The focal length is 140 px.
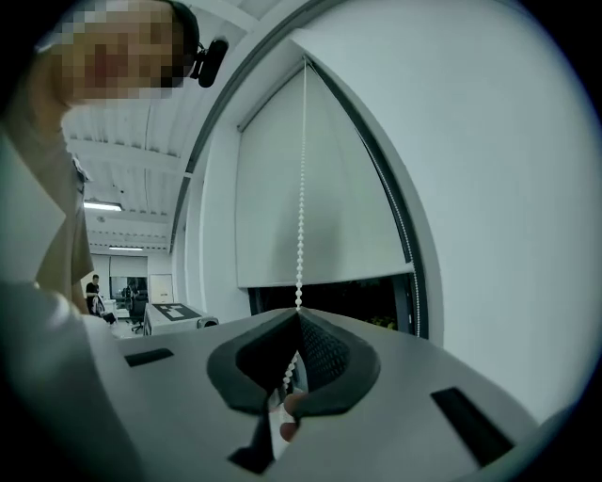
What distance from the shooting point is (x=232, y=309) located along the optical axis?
66.3 cm

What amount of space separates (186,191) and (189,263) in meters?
1.336

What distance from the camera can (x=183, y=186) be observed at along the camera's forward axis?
1.802 meters

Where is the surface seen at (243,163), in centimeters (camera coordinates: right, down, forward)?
(-38.5, -52.2, 88.1)

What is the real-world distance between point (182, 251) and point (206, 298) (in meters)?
2.938

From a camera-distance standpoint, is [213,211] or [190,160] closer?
[213,211]

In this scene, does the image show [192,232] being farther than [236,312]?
Yes

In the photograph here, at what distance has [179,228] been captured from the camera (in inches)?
108.23

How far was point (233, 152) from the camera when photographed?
0.942 meters

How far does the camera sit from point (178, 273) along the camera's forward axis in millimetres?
2430

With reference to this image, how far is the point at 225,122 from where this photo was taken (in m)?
0.940

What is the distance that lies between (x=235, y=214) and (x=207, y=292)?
18.90 inches

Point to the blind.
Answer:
(314, 198)

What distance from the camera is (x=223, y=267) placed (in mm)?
693

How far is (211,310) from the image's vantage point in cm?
58.1

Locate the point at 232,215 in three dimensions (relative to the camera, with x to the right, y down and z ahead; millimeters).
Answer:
(-406, -146, 824)

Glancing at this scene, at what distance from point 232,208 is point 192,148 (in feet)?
3.888
